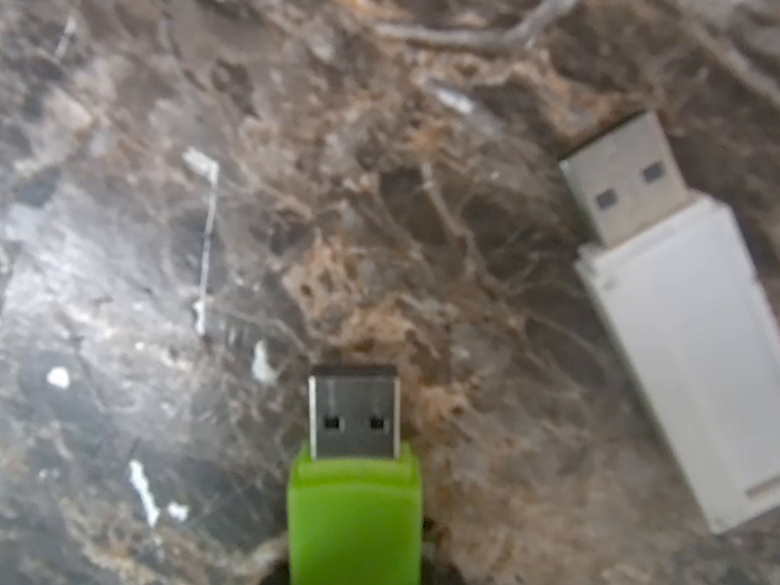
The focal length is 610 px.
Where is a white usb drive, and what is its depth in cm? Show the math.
Location: (666, 272)
Opposite edges: (623, 355), (759, 285)
Size in the image = sqrt((759 - 623)^2 + (355 - 285)^2) = 153 px
True size ≈ 1.8 cm
Depth = focal length * true size / size in the image = 610 * 1.8 / 153 = 7.2 cm
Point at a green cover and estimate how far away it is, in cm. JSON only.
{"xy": [352, 499], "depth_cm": 8.2}
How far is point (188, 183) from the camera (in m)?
0.08
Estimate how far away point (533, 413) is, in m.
0.09
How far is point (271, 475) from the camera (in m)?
0.09
